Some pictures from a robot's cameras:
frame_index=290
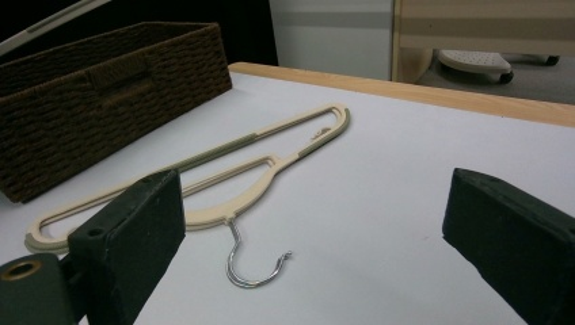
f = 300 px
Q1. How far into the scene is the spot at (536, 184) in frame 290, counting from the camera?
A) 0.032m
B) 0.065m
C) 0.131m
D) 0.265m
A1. D)

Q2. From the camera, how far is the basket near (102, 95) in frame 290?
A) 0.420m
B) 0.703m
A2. A)

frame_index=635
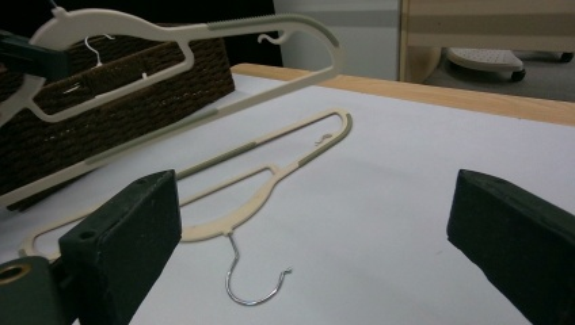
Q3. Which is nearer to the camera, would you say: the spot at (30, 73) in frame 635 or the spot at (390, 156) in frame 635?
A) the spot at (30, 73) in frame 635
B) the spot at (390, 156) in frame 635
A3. A)

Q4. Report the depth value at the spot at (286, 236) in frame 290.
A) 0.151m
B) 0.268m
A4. B)

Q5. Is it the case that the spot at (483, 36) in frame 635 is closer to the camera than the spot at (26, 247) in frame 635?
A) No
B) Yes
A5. A)

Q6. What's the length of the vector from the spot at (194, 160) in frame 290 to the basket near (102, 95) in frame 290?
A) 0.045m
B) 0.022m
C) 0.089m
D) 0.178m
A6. D)

